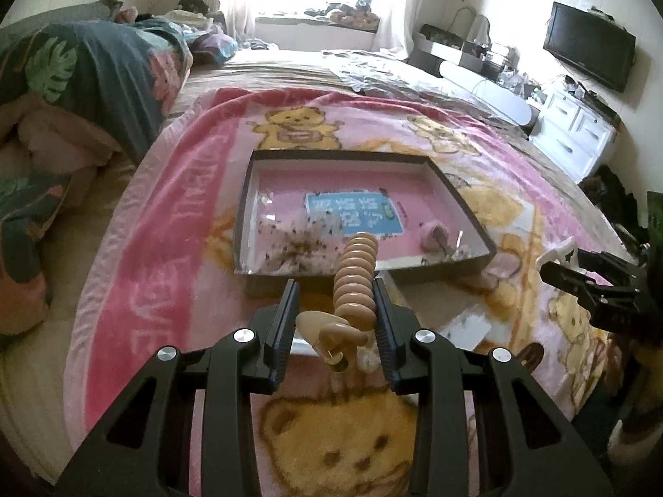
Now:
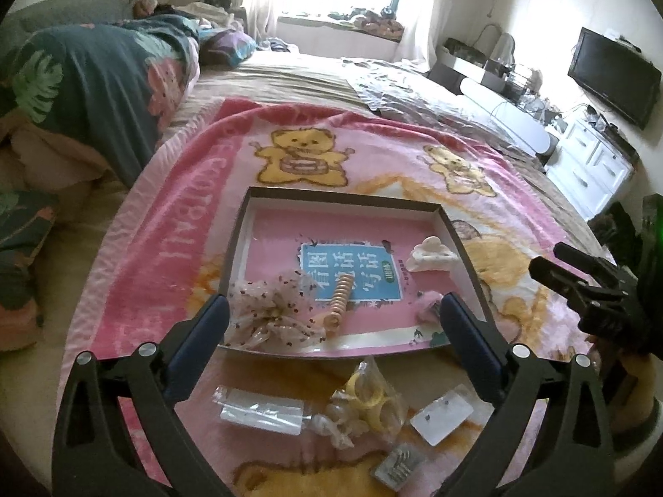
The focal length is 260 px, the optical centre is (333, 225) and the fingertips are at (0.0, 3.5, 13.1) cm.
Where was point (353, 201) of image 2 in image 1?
[351, 157]
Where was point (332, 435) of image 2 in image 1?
[361, 357]
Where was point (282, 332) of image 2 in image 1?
[313, 263]
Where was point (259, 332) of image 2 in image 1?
[288, 264]
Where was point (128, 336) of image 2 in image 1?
[143, 291]
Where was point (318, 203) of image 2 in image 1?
[318, 161]
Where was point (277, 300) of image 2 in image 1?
[305, 237]
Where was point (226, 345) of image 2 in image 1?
[254, 273]
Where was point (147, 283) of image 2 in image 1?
[161, 242]
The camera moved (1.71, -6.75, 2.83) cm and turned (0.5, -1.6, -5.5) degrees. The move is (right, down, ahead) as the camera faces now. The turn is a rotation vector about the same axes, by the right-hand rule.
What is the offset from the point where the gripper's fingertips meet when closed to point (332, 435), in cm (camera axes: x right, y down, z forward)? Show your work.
In image 1: (361, 357)
Lens distortion: too large to triangulate
Depth ≈ 16.8 cm
Right of the camera ≈ -0.1 cm
Down from the camera ≈ 17.8 cm
Offset = (right, down, depth) - fingertips = (-0.1, 17.8, 16.8) - (0.0, 3.5, 13.1) = (-0.1, 14.3, 3.7) cm
Between the fingers? no
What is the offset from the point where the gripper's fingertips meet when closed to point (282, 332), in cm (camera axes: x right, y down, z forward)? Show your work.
In image 1: (313, 263)
Lens distortion: too large to triangulate
Depth ≈ 21.8 cm
Right of the camera ≈ -4.6 cm
Down from the camera ≈ 9.7 cm
Offset = (right, down, depth) - fingertips = (-4.6, 9.7, 21.8) - (0.0, 3.5, 13.1) = (-4.6, 6.2, 8.7) cm
Between the fingers? no
